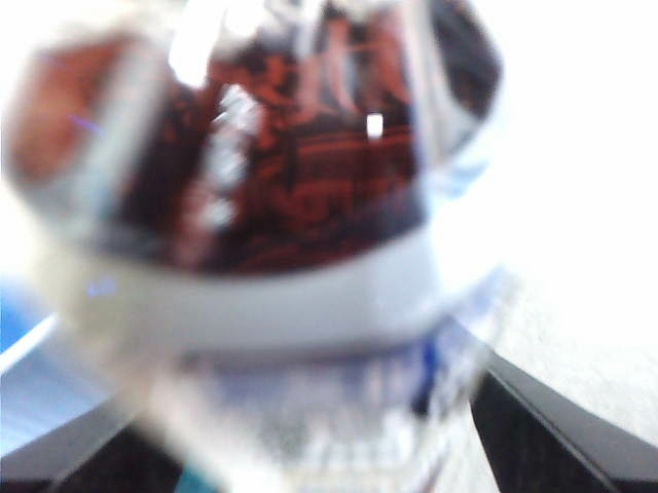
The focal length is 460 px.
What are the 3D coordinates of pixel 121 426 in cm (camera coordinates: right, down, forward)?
(-3.7, 3.2, 8.1)

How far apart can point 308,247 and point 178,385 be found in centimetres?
12.3

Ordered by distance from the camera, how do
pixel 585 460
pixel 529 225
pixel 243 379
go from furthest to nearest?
pixel 529 225
pixel 243 379
pixel 585 460

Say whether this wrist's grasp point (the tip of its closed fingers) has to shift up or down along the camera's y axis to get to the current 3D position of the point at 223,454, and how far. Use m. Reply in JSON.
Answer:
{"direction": "down", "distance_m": 0.024}

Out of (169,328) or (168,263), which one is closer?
(169,328)

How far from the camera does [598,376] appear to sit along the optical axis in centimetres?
19.8

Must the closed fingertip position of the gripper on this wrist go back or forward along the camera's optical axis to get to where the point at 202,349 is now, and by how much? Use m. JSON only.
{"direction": "forward", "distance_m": 0.040}

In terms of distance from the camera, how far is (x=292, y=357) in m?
0.144

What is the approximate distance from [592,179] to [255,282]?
201mm

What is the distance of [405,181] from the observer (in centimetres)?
25.0

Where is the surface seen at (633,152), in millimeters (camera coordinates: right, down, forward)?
(177, -55, 278)

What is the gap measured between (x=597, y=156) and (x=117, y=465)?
29.1cm

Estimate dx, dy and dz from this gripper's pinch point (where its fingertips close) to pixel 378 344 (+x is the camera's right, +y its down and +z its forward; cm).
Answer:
(1.4, 0.7, 4.7)

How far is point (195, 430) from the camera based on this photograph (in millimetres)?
109

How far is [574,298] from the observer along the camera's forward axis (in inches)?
8.71

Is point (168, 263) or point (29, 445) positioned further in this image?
point (168, 263)

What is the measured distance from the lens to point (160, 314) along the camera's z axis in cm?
17.5

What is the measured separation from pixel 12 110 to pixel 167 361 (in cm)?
22.0

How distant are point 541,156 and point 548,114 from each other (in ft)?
0.140

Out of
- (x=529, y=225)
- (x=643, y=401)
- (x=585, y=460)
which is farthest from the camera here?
(x=529, y=225)

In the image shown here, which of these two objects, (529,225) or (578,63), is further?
(578,63)

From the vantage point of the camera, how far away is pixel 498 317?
0.218 metres

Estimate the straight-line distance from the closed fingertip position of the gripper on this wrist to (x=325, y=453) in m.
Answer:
0.029

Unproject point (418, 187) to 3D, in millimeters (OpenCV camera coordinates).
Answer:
(44, -31, 251)

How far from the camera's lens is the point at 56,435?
0.255ft

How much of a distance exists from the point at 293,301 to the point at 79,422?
11.2 cm

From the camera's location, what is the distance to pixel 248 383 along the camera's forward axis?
129 mm
